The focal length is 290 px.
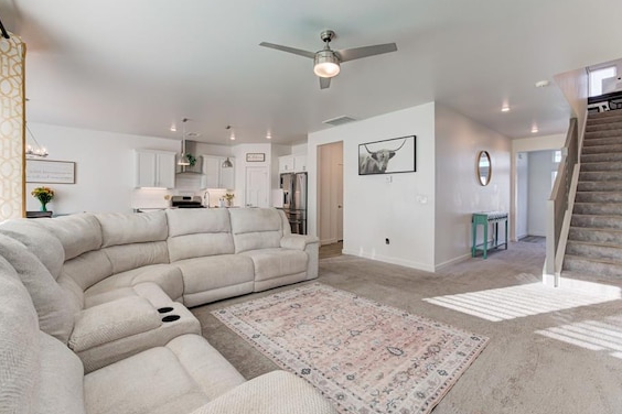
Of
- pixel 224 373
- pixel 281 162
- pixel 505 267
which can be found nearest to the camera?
pixel 224 373

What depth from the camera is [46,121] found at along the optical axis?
18.1 feet

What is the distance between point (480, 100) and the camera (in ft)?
13.8

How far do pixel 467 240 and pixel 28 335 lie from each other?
18.7 ft

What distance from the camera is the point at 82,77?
347 cm

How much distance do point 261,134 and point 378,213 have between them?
3.30 m

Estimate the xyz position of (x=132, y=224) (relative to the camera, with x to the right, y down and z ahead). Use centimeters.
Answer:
(-185, 17, 303)

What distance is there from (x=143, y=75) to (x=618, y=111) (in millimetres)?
8633

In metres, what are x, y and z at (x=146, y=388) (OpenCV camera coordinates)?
(-0.64, 0.70, 1.15)

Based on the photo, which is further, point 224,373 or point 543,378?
point 543,378

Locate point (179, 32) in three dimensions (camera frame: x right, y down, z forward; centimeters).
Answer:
(-115, -153, 250)

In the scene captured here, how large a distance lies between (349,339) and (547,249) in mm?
3120

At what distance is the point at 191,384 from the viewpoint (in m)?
1.19

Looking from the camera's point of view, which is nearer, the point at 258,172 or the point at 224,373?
the point at 224,373

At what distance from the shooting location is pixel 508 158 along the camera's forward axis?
6.84 metres

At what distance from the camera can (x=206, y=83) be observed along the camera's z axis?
3.63 meters

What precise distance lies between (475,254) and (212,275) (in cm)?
473

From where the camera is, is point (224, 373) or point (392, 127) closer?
point (224, 373)

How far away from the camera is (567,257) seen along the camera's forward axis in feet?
12.5

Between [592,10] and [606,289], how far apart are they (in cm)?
289

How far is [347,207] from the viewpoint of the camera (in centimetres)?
574

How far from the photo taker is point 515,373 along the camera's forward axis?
6.26 feet

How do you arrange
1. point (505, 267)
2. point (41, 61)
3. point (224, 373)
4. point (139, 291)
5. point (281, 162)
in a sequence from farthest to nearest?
point (281, 162), point (505, 267), point (41, 61), point (139, 291), point (224, 373)
